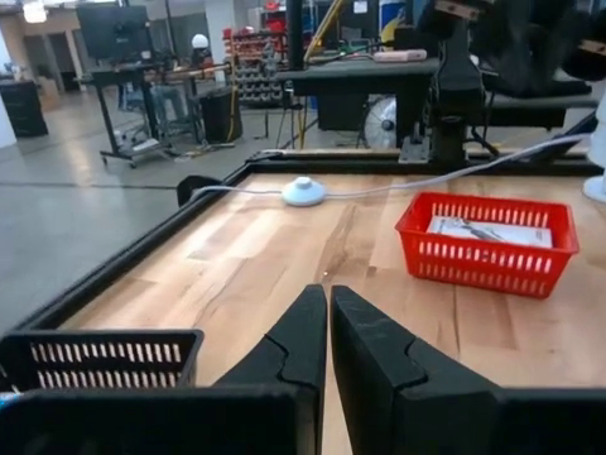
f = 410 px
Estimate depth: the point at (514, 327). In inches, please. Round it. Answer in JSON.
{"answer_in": 14}
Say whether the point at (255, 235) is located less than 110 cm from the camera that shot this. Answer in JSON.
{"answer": true}
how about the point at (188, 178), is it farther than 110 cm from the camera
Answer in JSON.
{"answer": false}
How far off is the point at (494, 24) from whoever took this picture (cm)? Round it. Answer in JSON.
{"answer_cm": 36}
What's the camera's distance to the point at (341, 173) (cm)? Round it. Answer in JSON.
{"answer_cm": 77}
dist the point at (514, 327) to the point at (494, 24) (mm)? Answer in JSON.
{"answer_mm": 265}
